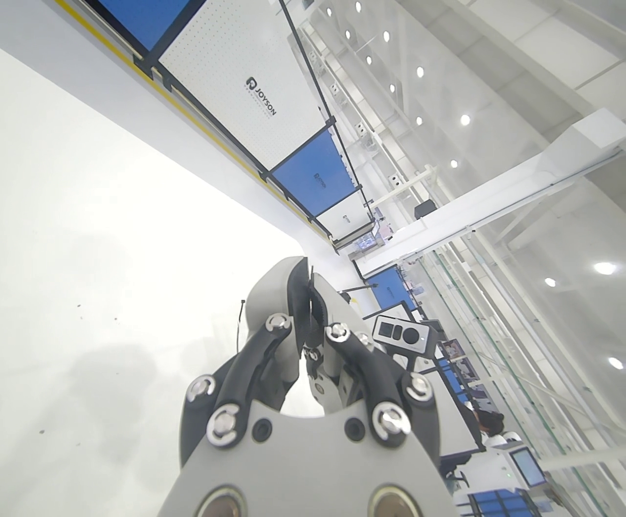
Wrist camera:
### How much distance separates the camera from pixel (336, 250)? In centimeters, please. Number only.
400.5

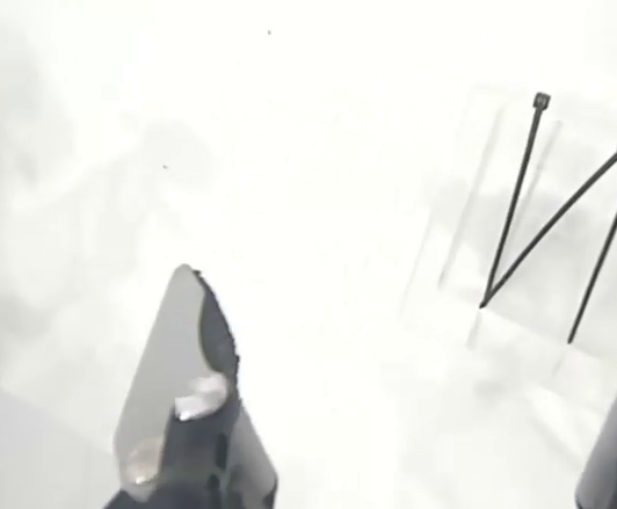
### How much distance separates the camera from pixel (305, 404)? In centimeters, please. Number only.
28.6

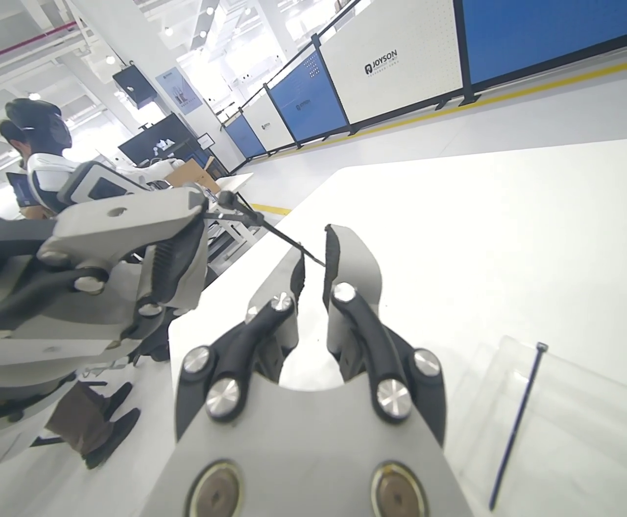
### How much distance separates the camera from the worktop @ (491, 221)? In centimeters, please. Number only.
26.3

